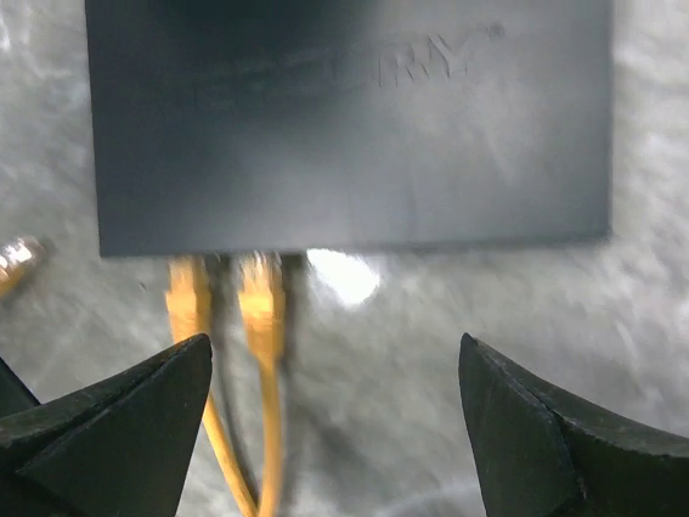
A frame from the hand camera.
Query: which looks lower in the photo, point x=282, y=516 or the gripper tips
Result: point x=282, y=516
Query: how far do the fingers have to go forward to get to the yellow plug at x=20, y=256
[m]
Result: 0.060 m
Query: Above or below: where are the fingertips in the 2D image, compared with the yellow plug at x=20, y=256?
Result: below
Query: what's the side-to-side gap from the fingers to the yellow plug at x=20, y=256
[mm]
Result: left by 138 mm
